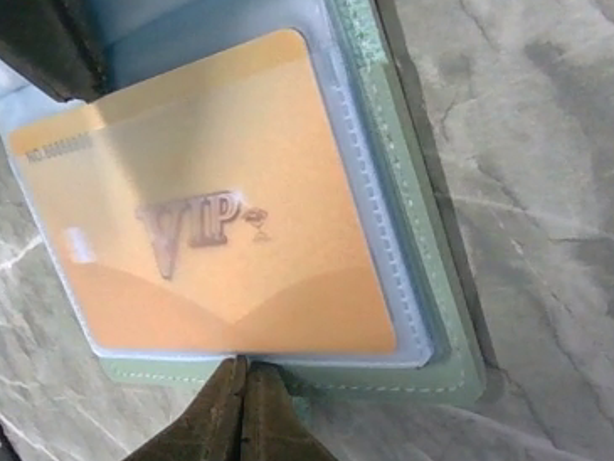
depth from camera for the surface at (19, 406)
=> Approx. 23 cm.
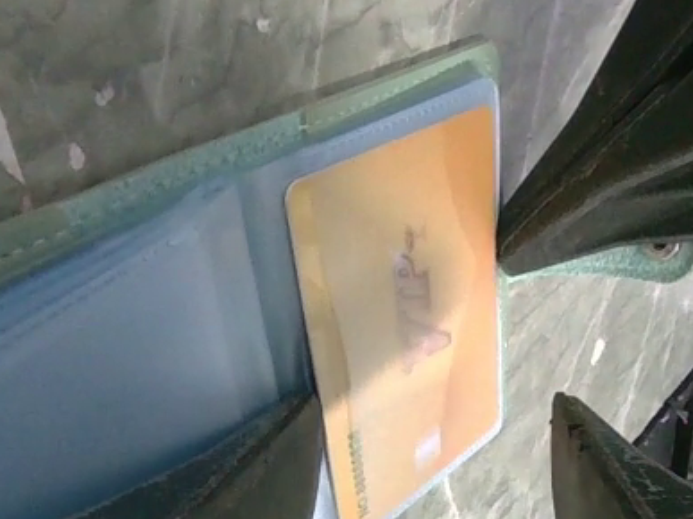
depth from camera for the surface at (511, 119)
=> Approx. 19 cm.
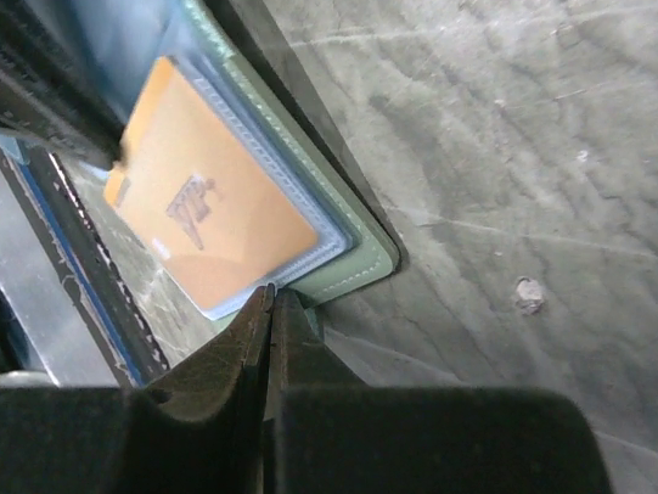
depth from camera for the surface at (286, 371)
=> Approx. 8 cm.
